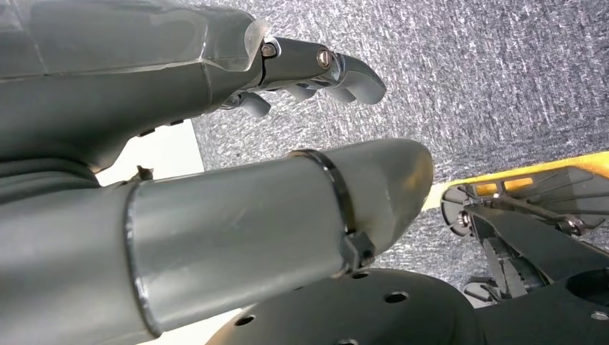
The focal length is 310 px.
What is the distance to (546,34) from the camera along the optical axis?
50.6 cm

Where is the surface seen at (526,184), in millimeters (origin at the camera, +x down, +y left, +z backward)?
(16, -390, -540)

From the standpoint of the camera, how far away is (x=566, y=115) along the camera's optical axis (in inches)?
19.96

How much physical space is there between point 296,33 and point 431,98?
41.6 cm

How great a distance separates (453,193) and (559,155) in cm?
18.7

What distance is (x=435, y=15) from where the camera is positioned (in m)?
0.61

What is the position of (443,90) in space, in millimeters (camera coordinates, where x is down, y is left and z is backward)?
(-173, -280, -626)

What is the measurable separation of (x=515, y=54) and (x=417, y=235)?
410 mm

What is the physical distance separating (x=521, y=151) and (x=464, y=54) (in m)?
0.21

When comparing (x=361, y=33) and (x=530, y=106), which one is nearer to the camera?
(x=530, y=106)

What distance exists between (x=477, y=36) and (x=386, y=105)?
0.22 m

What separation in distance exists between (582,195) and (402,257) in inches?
14.72

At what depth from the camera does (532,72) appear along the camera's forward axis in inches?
20.71

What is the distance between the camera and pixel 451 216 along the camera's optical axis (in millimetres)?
644

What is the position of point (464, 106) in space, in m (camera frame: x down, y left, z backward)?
(-0.136, -0.313, -0.606)

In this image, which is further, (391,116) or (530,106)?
(391,116)

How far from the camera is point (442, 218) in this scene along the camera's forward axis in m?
0.68

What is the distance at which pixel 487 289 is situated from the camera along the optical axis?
24.61 inches

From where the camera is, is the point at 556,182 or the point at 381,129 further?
the point at 381,129

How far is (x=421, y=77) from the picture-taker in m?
0.65

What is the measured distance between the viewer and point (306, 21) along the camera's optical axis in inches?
32.10
